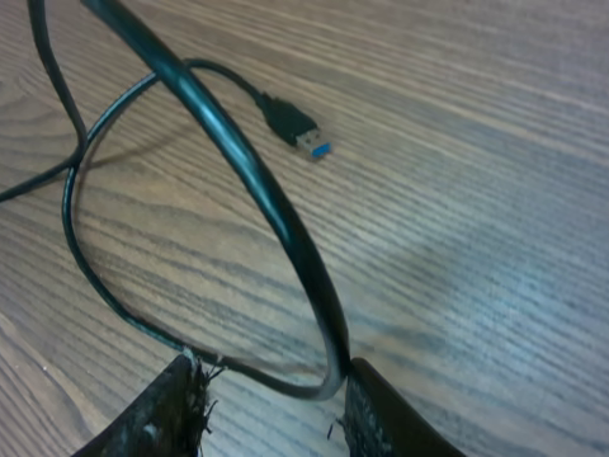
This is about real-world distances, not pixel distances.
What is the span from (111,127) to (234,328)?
0.475 feet

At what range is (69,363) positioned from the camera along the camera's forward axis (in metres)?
0.212

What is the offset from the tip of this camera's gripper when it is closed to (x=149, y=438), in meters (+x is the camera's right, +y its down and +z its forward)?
(-0.016, -0.004, -0.037)

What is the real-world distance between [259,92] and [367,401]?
0.187 m

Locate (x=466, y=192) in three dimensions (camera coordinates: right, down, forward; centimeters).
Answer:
(7.1, -1.6, 18.6)

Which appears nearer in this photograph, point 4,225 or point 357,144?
point 357,144

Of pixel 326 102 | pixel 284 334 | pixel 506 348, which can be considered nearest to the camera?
pixel 506 348

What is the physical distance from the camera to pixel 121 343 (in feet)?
0.680

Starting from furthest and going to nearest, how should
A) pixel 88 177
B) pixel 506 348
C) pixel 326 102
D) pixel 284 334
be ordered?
pixel 88 177 → pixel 326 102 → pixel 284 334 → pixel 506 348

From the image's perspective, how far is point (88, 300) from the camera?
218 millimetres

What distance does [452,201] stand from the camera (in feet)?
0.613

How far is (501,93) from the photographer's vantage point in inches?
7.61

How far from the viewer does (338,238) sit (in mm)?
195

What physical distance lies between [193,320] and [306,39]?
161 millimetres

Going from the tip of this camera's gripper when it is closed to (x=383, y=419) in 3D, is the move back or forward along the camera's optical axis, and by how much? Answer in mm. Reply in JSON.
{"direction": "back", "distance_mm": 29}

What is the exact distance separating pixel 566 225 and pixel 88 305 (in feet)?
0.766

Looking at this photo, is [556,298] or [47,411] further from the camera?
[47,411]

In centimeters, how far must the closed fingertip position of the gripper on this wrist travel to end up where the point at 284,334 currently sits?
9.6

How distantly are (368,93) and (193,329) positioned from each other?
0.146 m

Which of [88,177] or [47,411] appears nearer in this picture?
[47,411]

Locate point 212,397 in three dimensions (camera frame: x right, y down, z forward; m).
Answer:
(-0.043, 0.079, 0.190)

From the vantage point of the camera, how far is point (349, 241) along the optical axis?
19.3 centimetres

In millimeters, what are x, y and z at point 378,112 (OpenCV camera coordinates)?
(36, -57, 205)

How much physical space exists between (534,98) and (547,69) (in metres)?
0.015

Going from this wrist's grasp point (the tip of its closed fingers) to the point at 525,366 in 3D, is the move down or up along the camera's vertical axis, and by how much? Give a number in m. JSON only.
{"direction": "down", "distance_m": 0.020}

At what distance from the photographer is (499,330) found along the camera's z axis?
17.1 centimetres

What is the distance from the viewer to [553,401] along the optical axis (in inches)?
6.34
